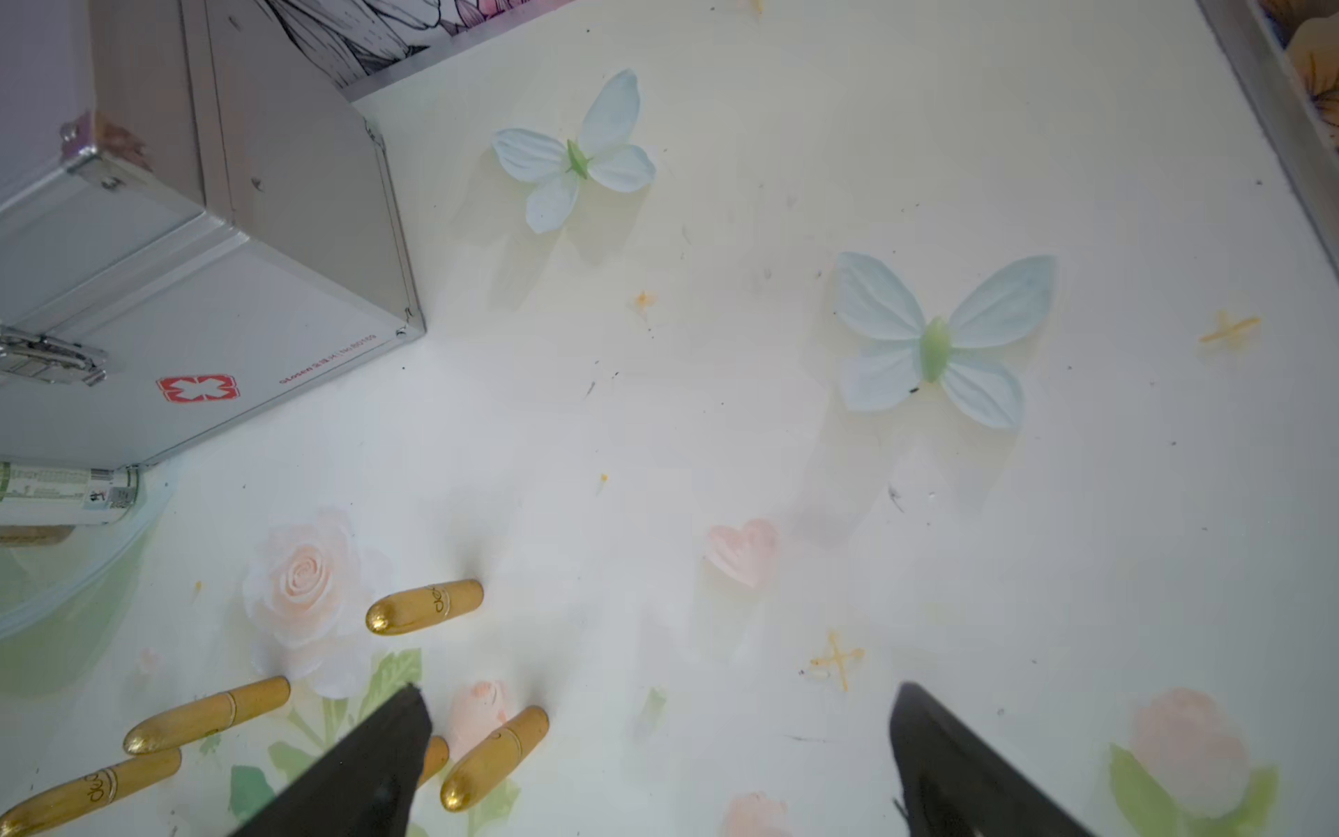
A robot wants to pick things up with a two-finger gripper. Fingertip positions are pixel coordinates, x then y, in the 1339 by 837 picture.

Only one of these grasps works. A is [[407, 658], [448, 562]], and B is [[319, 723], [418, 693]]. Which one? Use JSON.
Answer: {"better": "A", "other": "misses"}

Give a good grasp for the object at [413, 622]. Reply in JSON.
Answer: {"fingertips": [[421, 565], [431, 649]]}

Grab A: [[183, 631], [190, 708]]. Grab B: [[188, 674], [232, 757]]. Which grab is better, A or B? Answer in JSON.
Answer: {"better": "B", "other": "finger_hits_object"}

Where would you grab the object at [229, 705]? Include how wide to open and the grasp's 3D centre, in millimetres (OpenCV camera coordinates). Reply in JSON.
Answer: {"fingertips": [[204, 676], [211, 757]], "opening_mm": 40, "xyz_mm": [-249, 143, 258]}

